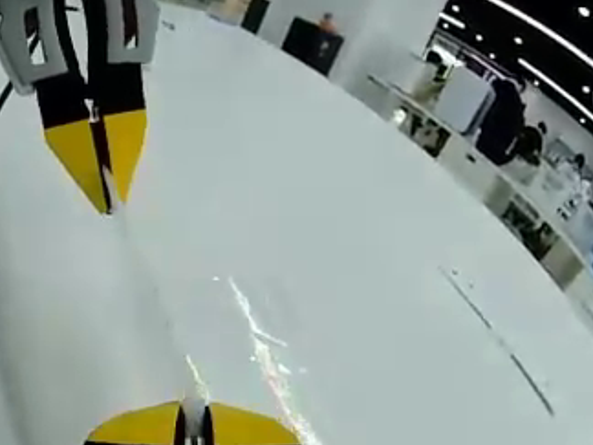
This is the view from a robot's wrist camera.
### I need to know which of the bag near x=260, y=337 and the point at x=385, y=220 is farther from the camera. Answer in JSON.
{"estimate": "point at x=385, y=220"}

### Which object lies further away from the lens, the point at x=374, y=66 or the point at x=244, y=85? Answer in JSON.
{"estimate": "point at x=374, y=66"}

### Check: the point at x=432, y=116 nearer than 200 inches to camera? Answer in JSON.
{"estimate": true}

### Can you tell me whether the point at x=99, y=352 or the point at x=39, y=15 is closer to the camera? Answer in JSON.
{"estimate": "point at x=39, y=15"}

